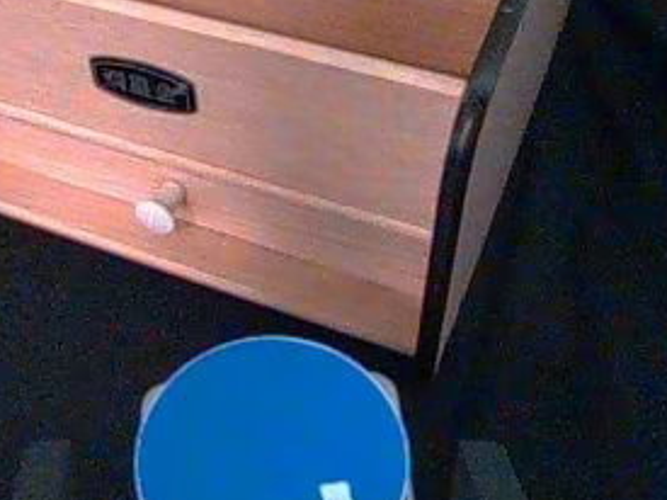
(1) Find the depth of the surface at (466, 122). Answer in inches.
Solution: 7.7
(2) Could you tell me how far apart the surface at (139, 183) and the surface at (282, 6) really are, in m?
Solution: 0.067
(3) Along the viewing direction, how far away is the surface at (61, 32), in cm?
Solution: 23.4
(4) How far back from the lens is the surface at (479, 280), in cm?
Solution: 28.4
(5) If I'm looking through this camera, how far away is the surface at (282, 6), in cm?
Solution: 27.4
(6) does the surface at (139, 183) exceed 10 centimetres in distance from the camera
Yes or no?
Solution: Yes
